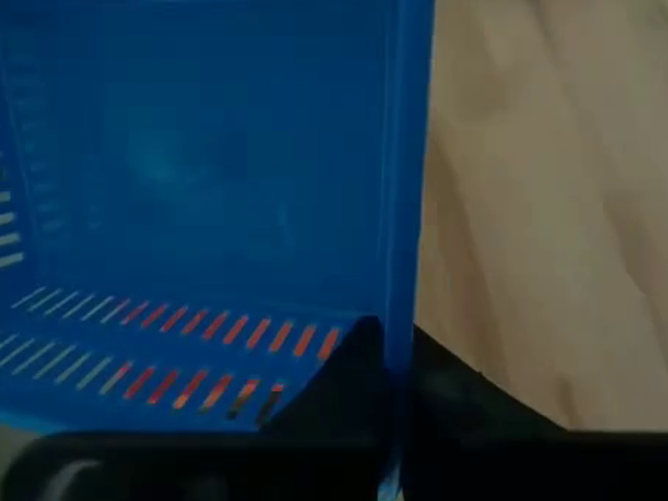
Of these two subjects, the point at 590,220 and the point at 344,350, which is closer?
the point at 344,350

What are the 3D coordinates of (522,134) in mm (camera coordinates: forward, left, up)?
(433, -172, 106)

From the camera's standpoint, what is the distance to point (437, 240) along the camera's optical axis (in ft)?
1.48

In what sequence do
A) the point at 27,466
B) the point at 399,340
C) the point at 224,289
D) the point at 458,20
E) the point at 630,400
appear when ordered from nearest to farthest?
the point at 27,466
the point at 399,340
the point at 224,289
the point at 630,400
the point at 458,20

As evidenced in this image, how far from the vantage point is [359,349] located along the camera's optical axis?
86mm

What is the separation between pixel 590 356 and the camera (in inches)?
14.87

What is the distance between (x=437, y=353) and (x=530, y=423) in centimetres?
2.4

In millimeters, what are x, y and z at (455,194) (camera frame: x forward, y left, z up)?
(451, -115, 52)

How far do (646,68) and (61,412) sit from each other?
1.553ft

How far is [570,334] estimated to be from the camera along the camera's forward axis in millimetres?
387

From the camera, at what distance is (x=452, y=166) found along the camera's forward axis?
0.46 metres

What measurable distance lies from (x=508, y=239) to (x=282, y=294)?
307mm

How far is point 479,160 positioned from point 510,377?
0.648 ft

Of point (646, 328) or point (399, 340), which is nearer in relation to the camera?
point (399, 340)

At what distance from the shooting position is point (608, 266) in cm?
38.4

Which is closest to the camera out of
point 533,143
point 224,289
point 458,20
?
point 224,289

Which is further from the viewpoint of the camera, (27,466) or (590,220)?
(590,220)

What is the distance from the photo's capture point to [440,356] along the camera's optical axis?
8.2 cm

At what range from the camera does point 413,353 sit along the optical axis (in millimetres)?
84

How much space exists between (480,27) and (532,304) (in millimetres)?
274

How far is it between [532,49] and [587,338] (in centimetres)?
26.7

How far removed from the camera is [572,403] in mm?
378

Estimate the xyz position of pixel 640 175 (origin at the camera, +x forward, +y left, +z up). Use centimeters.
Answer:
(38.5, -25.1, 6.1)
